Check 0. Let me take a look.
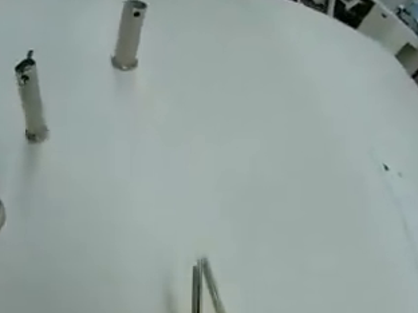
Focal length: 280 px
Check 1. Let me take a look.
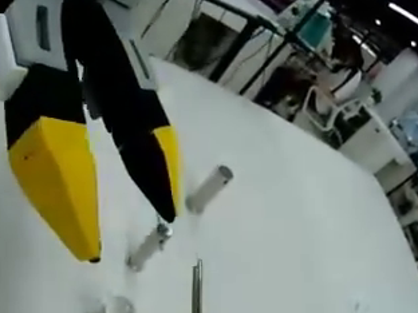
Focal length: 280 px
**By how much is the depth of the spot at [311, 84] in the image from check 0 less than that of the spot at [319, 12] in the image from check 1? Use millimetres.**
1266 mm.

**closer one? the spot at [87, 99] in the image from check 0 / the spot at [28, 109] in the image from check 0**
The spot at [28, 109] in the image from check 0.

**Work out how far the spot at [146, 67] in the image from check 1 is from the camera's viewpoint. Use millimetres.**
Approximately 150 mm.

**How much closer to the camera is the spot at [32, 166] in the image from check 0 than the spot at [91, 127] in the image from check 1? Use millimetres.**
153 mm.

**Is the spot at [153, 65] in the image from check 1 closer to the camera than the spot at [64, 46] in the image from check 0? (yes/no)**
No.

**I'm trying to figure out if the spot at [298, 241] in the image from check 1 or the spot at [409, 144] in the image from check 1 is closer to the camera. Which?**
The spot at [298, 241] in the image from check 1.

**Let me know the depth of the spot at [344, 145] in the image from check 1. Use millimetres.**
Approximately 3379 mm.

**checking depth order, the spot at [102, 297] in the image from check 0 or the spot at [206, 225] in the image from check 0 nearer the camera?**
The spot at [102, 297] in the image from check 0.

